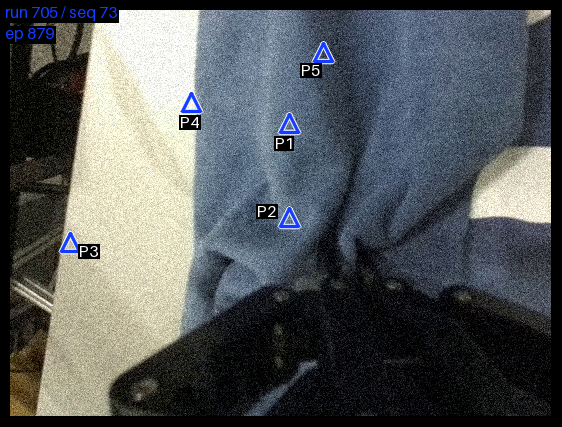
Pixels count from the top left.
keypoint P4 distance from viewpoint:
22 centimetres
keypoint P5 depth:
16 centimetres
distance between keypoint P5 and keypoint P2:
7 centimetres
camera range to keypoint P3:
32 centimetres
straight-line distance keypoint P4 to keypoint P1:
7 centimetres
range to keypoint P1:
17 centimetres
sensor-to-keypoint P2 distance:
18 centimetres
